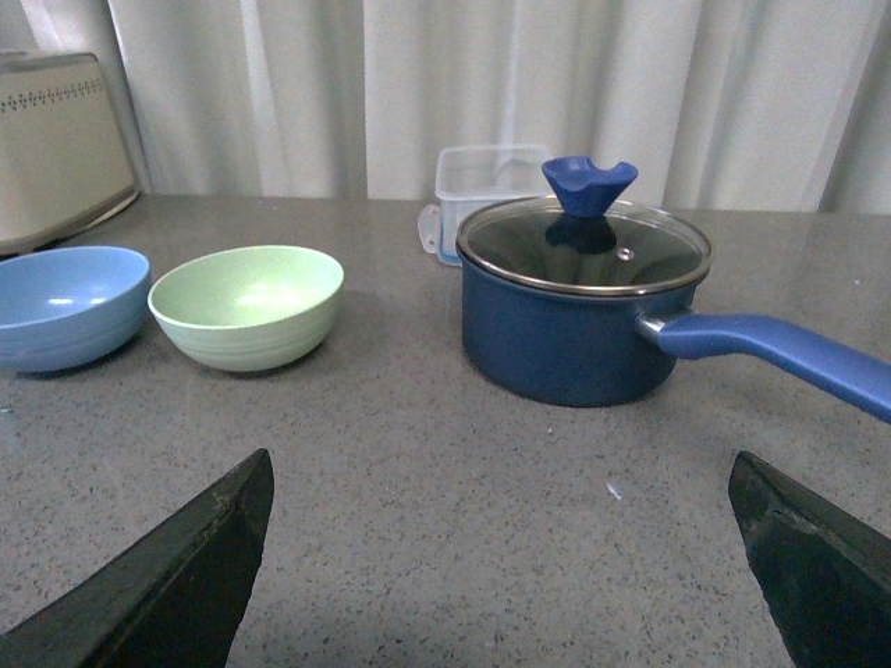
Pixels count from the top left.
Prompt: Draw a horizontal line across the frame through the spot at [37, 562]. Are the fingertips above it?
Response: Yes

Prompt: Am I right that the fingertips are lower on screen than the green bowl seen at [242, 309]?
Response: Yes

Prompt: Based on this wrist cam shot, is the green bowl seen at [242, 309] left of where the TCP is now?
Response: Yes

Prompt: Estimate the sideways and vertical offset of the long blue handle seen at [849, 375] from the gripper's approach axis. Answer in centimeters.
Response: Right by 15.8 centimetres and down by 5.6 centimetres

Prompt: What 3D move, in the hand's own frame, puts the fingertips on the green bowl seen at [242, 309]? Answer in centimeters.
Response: Left by 17.0 centimetres, down by 12.9 centimetres and forward by 31.6 centimetres

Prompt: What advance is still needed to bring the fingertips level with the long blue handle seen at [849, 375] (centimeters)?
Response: 11.3 centimetres

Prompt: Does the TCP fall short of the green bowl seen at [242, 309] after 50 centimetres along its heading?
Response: No

